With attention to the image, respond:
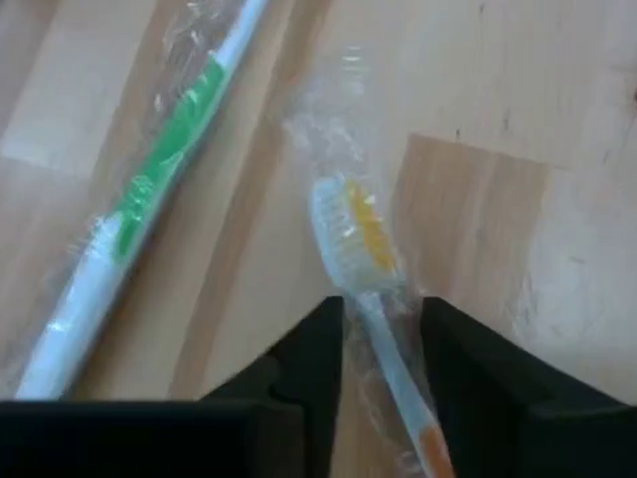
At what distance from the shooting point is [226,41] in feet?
0.41

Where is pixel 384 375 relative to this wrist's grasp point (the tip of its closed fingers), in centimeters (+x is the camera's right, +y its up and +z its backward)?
(0.0, -1.5, 0.3)

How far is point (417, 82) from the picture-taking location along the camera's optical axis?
0.389ft

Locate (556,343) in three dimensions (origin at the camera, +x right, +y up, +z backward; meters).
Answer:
(0.059, -0.026, -0.103)

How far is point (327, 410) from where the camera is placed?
0.08 meters

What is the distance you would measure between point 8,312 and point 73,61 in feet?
0.26

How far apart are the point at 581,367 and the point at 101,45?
0.17 metres

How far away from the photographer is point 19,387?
11.8cm

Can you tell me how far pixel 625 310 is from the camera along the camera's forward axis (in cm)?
10.2

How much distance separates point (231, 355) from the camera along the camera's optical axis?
0.12 metres

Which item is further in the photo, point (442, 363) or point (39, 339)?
point (39, 339)

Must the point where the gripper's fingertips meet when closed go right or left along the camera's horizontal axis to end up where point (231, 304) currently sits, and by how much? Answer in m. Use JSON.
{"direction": "left", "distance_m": 0.040}

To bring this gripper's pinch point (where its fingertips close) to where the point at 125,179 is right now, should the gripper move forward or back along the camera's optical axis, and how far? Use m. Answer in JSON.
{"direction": "forward", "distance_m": 0.020}

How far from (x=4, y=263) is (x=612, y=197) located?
171mm

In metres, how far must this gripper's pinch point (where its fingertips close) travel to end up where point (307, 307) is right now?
0.02

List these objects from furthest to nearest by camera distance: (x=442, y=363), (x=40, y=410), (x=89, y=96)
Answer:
(x=89, y=96) → (x=442, y=363) → (x=40, y=410)

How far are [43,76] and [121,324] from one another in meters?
0.08

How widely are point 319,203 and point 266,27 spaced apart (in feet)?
0.19

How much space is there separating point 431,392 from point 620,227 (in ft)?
0.21

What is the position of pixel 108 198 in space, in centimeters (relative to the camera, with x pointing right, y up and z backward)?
(-6.1, 1.2, -12.9)

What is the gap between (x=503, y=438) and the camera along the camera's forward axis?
0.06 meters

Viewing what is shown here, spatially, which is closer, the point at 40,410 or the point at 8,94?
the point at 40,410

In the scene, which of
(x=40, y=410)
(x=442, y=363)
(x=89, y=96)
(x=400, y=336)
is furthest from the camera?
(x=89, y=96)

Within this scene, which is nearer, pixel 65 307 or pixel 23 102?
pixel 65 307

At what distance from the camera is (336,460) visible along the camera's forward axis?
0.11 meters

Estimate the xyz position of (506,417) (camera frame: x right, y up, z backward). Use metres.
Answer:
(0.027, -0.025, -0.060)

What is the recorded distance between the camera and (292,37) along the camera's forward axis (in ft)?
0.42
